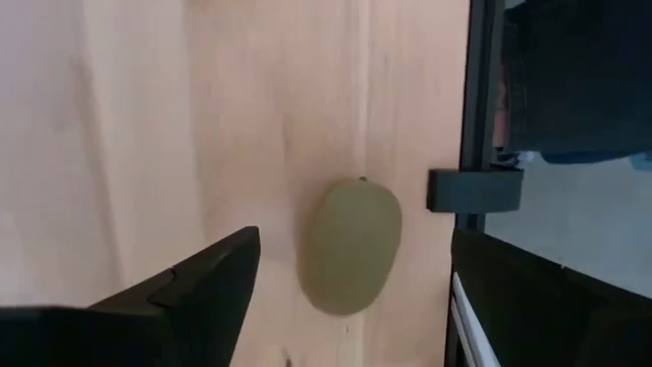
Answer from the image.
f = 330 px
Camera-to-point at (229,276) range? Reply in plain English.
Depth: 3.3 in.

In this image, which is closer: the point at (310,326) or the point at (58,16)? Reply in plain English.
Pretty sure it's the point at (58,16).

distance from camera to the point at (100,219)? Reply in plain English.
The point at (100,219) sits about 7.0 in away.

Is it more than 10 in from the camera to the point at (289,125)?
nope

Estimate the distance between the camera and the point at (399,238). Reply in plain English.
The camera is 8.3 in from the point at (399,238).

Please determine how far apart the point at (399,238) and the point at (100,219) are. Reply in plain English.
About 6.9 in apart.

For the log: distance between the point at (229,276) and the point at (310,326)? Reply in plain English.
It comes to 5.9 in.

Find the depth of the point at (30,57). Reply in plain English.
About 6.2 in from the camera.

